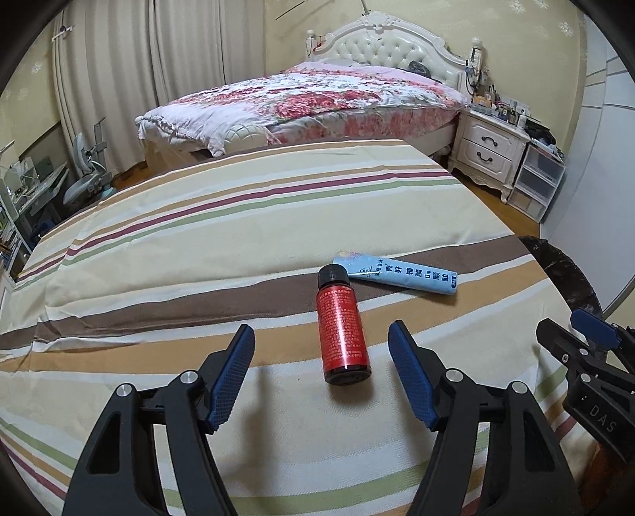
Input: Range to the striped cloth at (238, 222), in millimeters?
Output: About 213 millimeters from the camera.
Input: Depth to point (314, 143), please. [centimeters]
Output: Point (314, 143) sits about 33.9 centimeters away.
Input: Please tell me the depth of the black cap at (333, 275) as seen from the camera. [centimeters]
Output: 14.6 centimeters.
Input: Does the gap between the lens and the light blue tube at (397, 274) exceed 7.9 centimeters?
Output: yes
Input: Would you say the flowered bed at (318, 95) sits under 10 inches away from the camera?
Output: no
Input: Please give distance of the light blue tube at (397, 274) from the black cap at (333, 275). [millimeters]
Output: 45 millimeters
